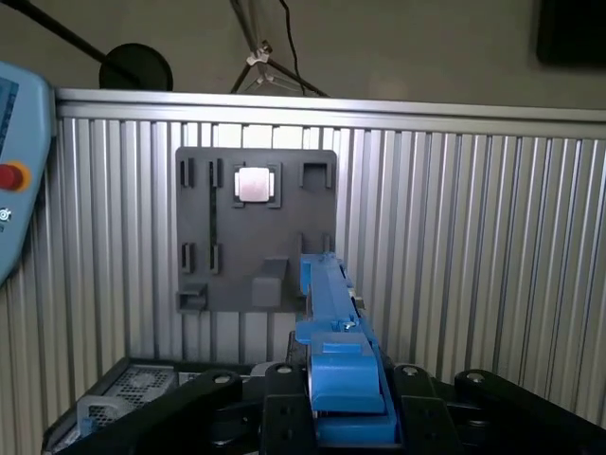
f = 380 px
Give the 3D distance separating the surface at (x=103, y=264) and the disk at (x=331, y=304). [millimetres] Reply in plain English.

distance from the surface at (x=103, y=264) to the disk at (x=331, y=304) is roughly 439 millimeters

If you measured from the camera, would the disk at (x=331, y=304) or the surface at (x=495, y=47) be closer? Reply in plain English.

Looking at the disk at (x=331, y=304) and the surface at (x=495, y=47), what sits nearer the lens is the disk at (x=331, y=304).

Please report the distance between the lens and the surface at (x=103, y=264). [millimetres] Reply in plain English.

Judging by eye, the surface at (x=103, y=264) is 501 millimeters from the camera.

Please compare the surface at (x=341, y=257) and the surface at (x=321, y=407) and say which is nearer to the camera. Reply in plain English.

Checking the surface at (x=341, y=257) against the surface at (x=321, y=407), the one with less depth is the surface at (x=321, y=407).

